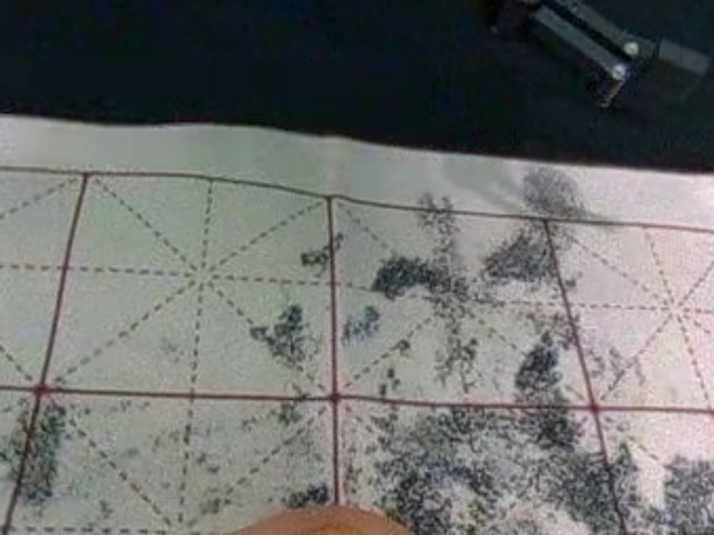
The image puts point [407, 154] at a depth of thirty-nine centimetres.
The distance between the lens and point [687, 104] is forty-five centimetres.
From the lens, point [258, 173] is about thirty-six centimetres away.
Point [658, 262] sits thirty-six centimetres from the camera.
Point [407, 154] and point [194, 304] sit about thirteen centimetres from each other.
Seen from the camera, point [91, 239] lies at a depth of thirty-three centimetres.
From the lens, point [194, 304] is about thirty-one centimetres away.
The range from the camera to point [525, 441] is thirty centimetres.
